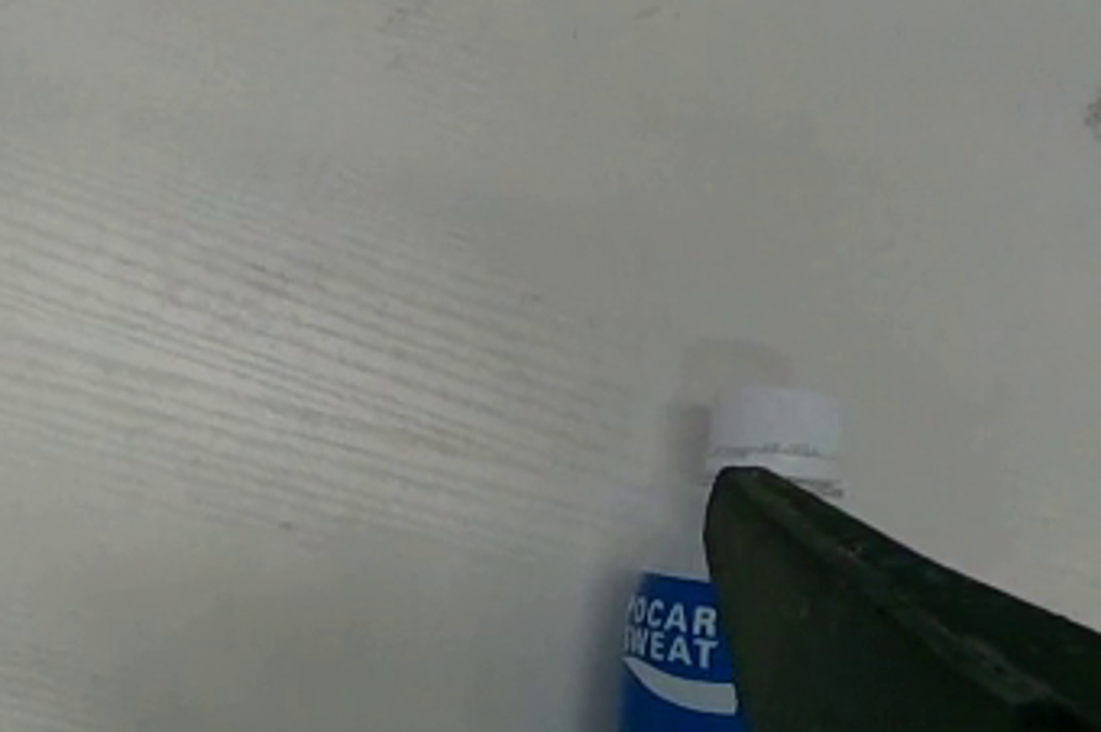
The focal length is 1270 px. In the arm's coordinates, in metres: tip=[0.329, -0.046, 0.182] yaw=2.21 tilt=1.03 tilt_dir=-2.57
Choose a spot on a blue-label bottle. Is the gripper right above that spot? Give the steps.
Blue-label bottle: pixel (684, 730)
Spot straight below the gripper: (280, 511)
Gap right in the image: about 0.083 m
Gap up in the image: about -0.046 m
Image right, in the arm's axes = (cos(yaw), sin(yaw)) = (cos(2.21), sin(2.21)) = (-0.597, 0.803)
Image up, in the arm's axes = (-sin(yaw), cos(yaw)) = (-0.803, -0.597)
Move = gap right * image right + gap up * image up = 0.083 * (-0.597, 0.803) + (-0.046) * (-0.803, -0.597) = (-0.013, 0.094) m
New position = tip + move = (0.329, -0.046) + (-0.013, 0.094) = (0.316, 0.048) m
Length of the move = sqrt((-0.013)^2 + 0.094^2) = 0.095 m
Lined up (within 0.02 m)? 0.095 >= 0.02, so no
